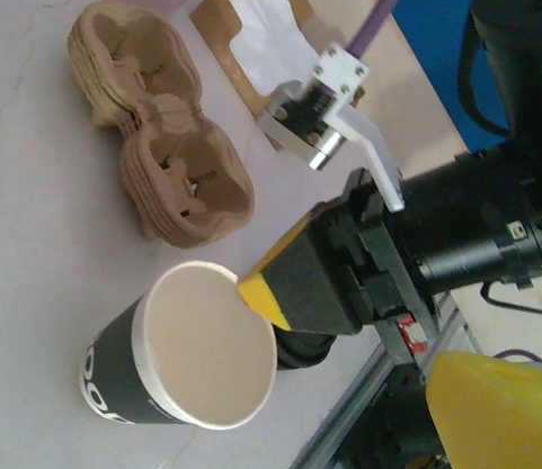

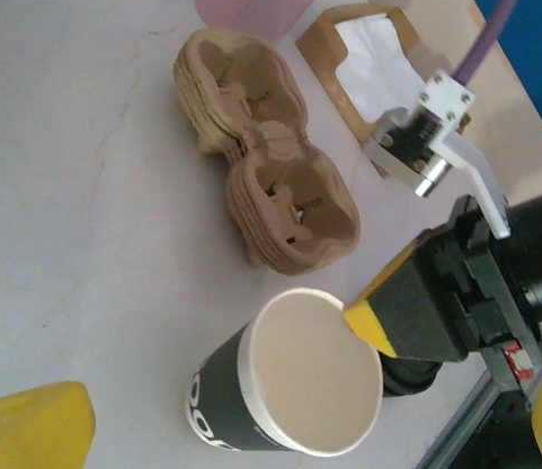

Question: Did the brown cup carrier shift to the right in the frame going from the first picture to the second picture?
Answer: yes

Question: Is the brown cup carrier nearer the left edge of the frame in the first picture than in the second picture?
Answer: yes

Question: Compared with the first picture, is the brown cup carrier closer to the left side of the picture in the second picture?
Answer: no

